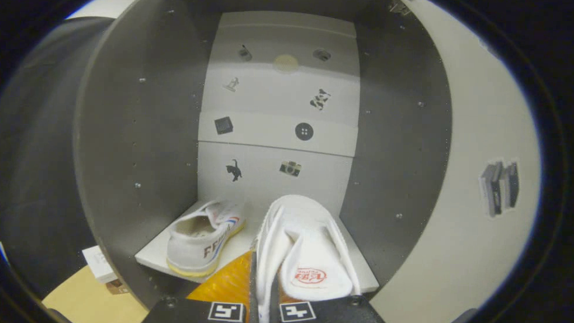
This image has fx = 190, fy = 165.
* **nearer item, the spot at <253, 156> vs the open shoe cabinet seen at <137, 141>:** open shoe cabinet seen at <137, 141>
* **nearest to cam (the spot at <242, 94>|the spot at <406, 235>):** spot at <406, 235>
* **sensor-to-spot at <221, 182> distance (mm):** 407
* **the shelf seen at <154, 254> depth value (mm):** 188
